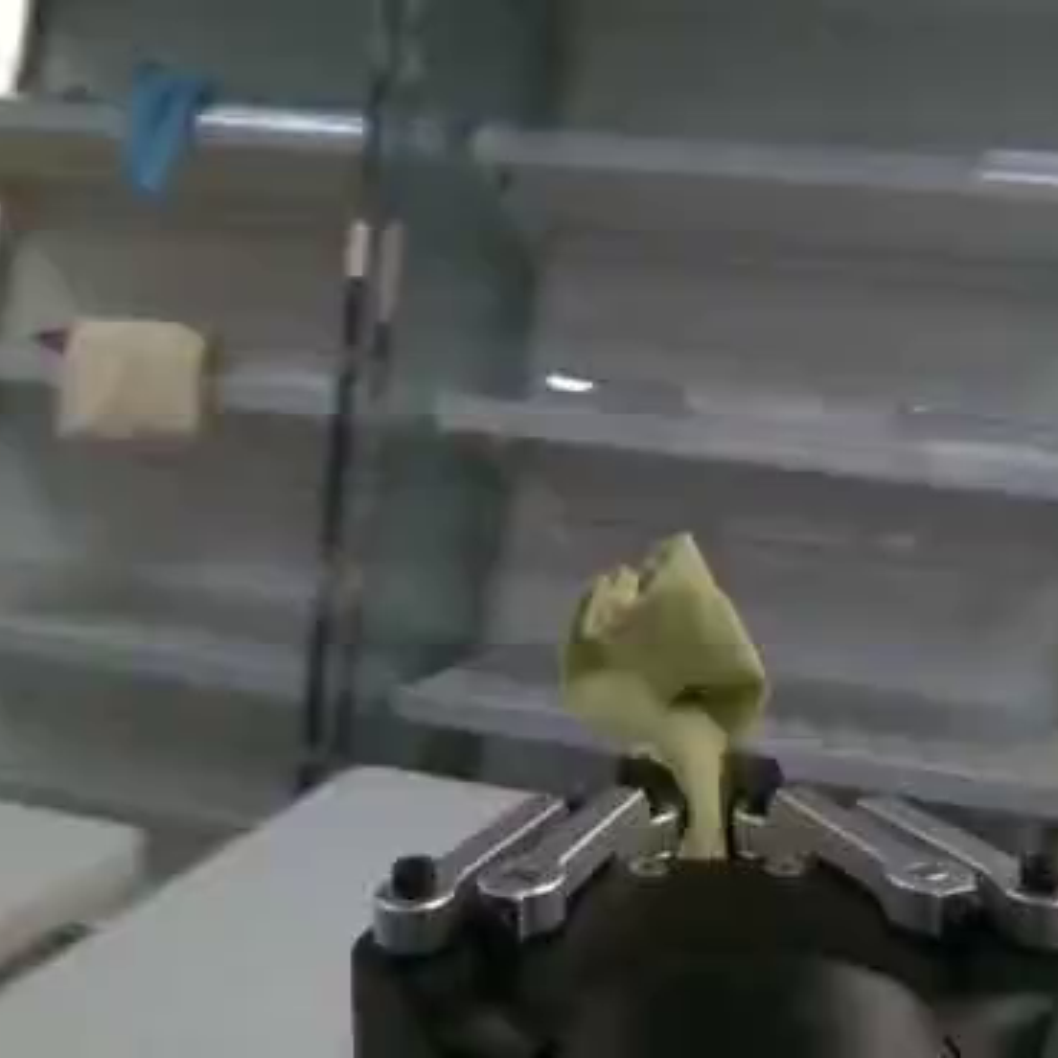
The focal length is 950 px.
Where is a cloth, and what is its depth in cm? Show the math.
Pixel: (130, 395)
Edge pixels: (61, 379), (202, 379)
Span in pixels = 202 − 61 = 141 px
True span ≈ 18.8 cm
Depth = focal length × true span ÷ span in pixels = 950 × 18.8 ÷ 141 = 126.7 cm
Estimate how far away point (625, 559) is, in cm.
148.9
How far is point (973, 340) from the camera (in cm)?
144.6
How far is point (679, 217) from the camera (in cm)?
133.5
